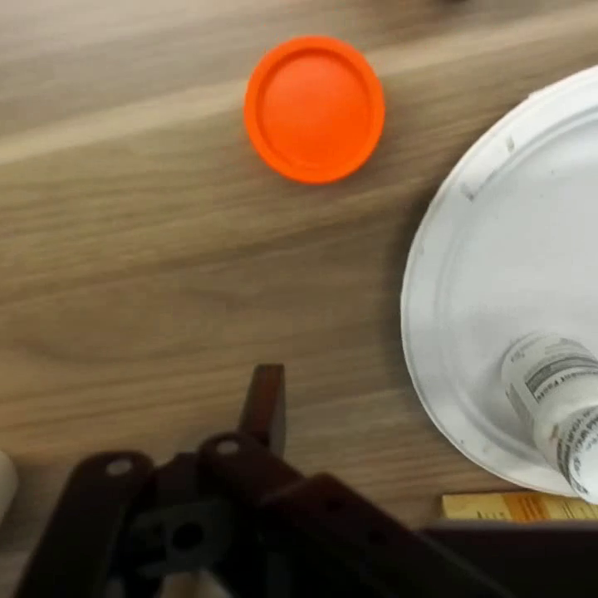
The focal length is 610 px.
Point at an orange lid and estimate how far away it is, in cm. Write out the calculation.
Location: (316, 96)
Edges: (314, 36), (314, 183)
Apparent size = 183 - 36 = 147 px
True size ~ 5.0 cm
Depth = focal length * true size / apparent size = 610 * 5.0 / 147 = 20.7 cm
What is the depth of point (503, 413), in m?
0.317
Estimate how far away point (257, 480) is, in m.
0.104
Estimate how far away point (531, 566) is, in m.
0.087
